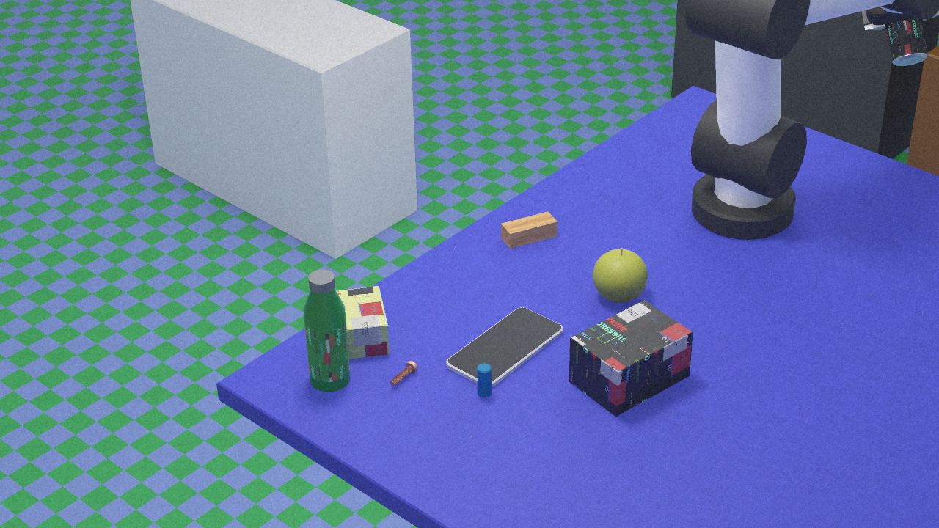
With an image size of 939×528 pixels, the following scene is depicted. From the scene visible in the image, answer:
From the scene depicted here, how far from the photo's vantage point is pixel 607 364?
175.1 cm

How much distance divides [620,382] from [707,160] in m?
0.439

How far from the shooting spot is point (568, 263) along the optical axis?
2036mm

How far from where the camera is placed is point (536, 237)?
6.812ft

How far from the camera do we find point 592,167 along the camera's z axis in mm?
2239

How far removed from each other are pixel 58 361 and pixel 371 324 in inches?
60.78

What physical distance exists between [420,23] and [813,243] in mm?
2607

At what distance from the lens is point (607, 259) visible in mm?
1935

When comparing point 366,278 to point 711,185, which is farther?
point 366,278

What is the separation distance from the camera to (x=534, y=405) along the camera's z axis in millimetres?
1795

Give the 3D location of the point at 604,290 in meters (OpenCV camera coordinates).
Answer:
(0.171, 0.033, 1.934)

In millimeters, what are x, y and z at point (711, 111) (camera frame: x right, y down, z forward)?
(325, -205, 2056)

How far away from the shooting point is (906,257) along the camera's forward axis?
2035mm

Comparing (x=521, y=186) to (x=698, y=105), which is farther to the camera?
(x=521, y=186)

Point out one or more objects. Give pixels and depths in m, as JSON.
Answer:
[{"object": "block", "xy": [529, 229], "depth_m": 2.063}, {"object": "box", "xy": [365, 322], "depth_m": 1.859}]

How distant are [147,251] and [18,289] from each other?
0.301m

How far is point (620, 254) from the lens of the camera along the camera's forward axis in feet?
6.349

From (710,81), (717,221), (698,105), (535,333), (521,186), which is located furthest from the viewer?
(710,81)
